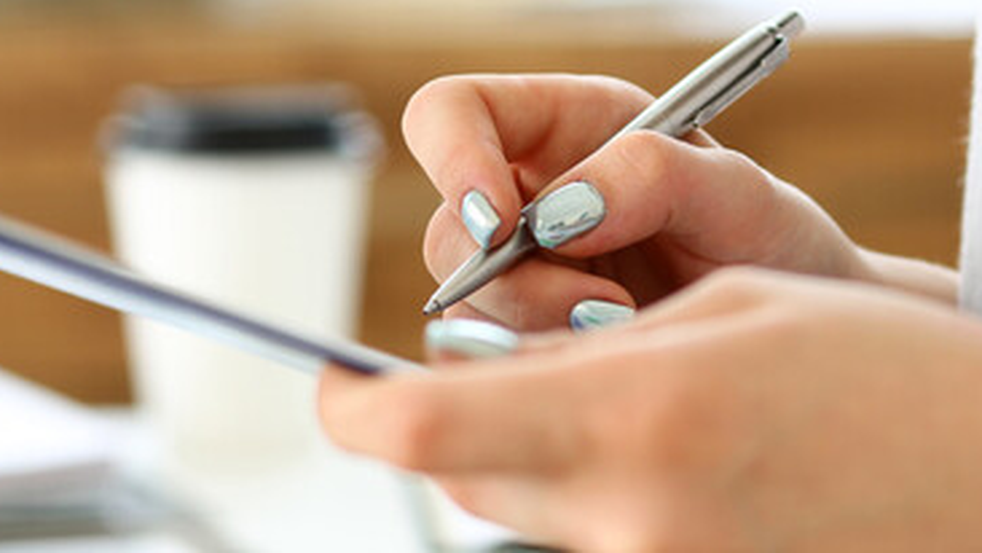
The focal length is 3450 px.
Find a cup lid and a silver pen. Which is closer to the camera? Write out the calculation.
Cup lid: pixel (242, 122), depth ≈ 119.5 cm
Silver pen: pixel (650, 119), depth ≈ 87.8 cm
Depths: 87.8 < 119.5
Answer: silver pen
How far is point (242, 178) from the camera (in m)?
1.20
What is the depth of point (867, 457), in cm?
63.7
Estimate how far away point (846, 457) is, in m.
0.64
